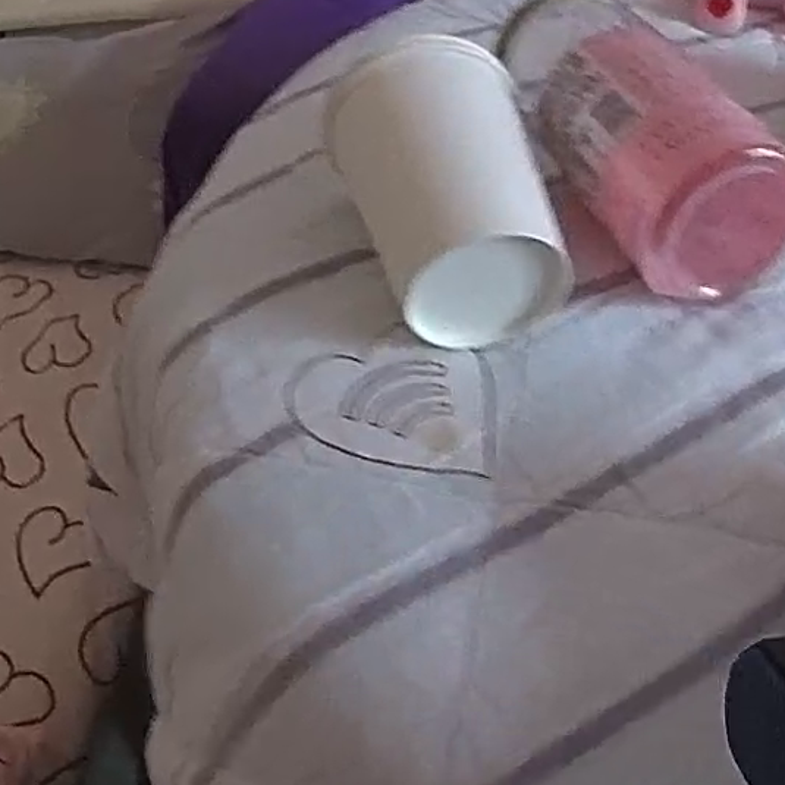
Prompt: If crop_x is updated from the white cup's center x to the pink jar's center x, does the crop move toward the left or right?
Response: Right

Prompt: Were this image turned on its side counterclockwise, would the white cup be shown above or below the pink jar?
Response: Below

